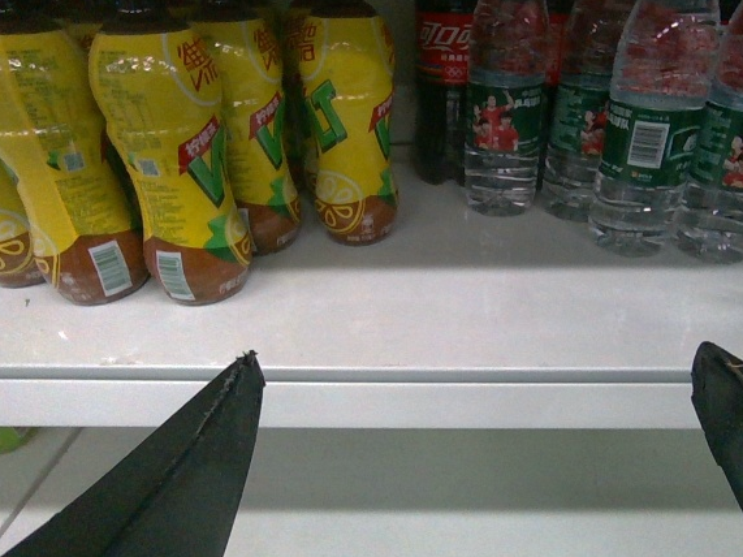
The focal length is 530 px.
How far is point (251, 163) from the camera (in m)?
0.364
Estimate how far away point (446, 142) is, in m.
0.495
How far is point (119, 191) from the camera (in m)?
0.334
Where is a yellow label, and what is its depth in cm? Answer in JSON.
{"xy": [156, 85], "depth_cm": 27.3}
